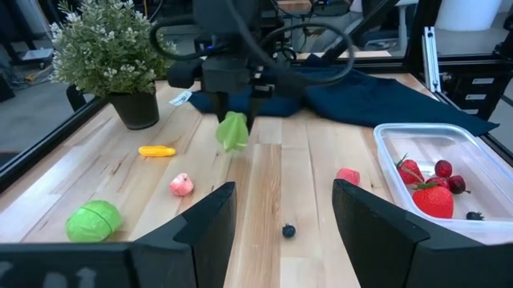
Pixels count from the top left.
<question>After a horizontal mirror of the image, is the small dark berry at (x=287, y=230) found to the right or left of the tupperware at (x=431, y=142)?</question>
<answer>right</answer>
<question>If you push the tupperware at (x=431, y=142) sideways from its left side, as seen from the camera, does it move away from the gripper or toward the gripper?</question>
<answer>away from the gripper</answer>
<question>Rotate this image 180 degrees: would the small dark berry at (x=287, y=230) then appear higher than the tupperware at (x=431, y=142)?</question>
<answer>yes</answer>
